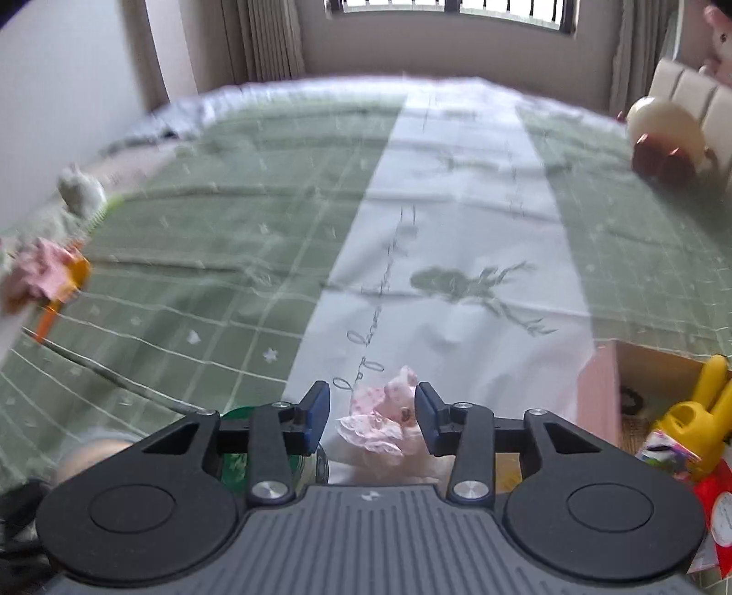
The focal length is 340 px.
Give me the range from the camera to the point at (361, 269). Use cm. Digits only.
Answer:
38.8
What's the camera depth reading for the point at (124, 292)? Use cm. Digits only.
Answer:
38.0
Work out how far the point at (167, 105) is from the camera's viewpoint. Use cm. Digits only.
Answer:
114.5
Can you tell how far the point at (460, 28) is from the camera? Use cm. Digits only.
Answer:
133.8
